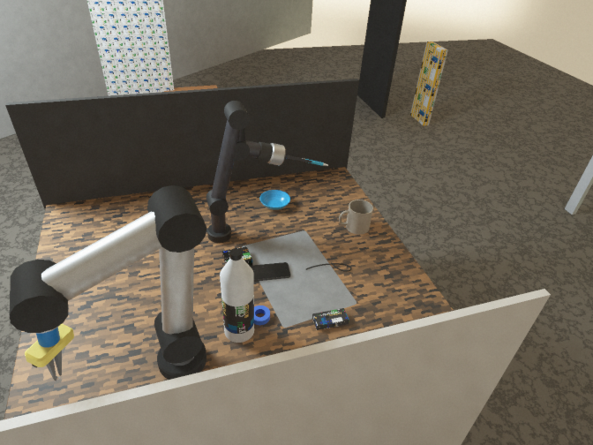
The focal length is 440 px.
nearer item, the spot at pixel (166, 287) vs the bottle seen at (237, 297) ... the spot at pixel (166, 287)
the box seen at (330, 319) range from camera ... 1.323 m
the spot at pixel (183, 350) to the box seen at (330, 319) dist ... 0.446 m
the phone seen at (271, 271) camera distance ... 1.488 m
